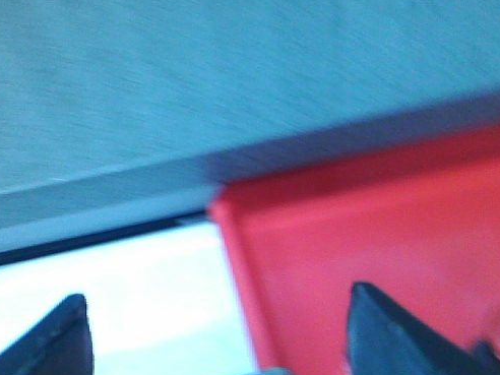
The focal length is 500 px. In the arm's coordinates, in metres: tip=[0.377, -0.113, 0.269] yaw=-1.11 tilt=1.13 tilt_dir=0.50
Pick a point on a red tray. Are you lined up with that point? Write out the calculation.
Red tray: pixel (434, 222)
Where the gripper would land, going straight down: below the image
Gap right in the image: about 0.159 m
Gap up in the image: about 0.215 m
Image right, in the arm's axes = (cos(yaw), sin(yaw)) = (cos(-1.11), sin(-1.11)) = (0.445, -0.896)
Image up, in the arm's axes = (-sin(yaw), cos(yaw)) = (0.896, 0.445)
Move = gap right * image right + gap up * image up = 0.159 * (0.445, -0.896) + 0.215 * (0.896, 0.445) = (0.263, -0.047) m
New position = tip + move = (0.377, -0.113) + (0.263, -0.047) = (0.640, -0.160) m
Distance to move = sqrt(0.263^2 + (-0.047)^2) = 0.267 m
Lined up (within 0.02 m)? 0.267 >= 0.02, so no
